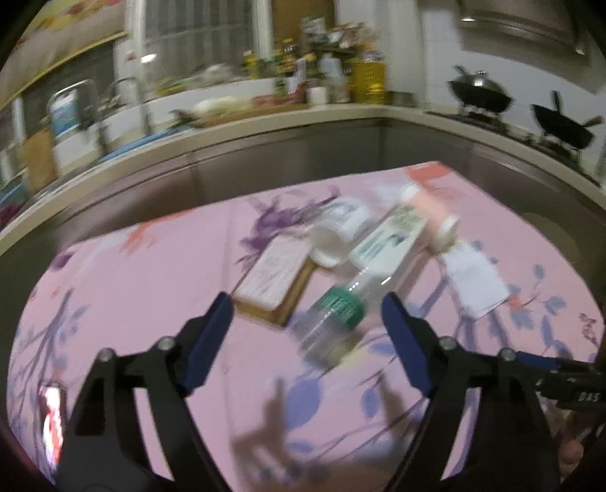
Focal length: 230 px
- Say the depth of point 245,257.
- The camera is 29.9 cm from point 245,257.
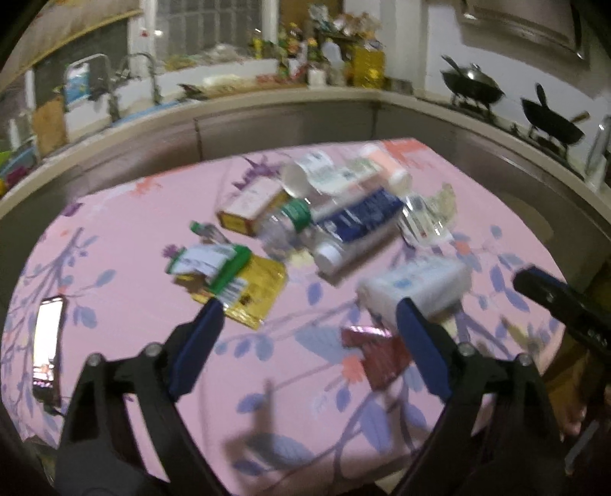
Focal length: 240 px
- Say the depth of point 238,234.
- The camera is 29.7 cm from point 238,234.
